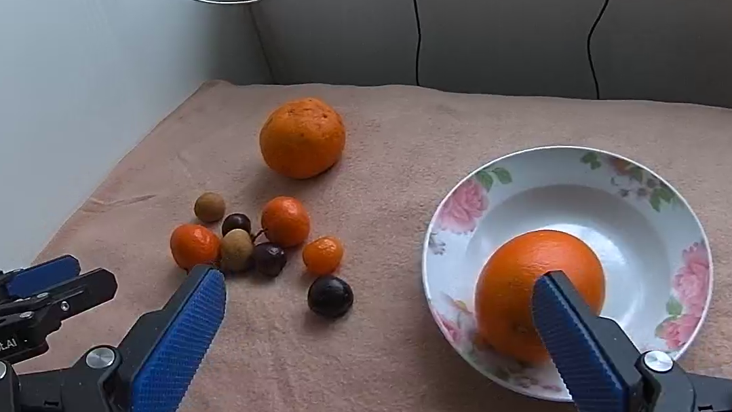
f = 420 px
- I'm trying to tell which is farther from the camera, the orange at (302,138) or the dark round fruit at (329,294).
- The orange is the farther one.
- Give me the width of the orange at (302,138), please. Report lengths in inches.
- I'd put it at 2.8 inches.
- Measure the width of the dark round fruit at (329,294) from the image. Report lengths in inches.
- Probably around 1.1 inches.
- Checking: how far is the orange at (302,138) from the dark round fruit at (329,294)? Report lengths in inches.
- Best guess: 5.3 inches.
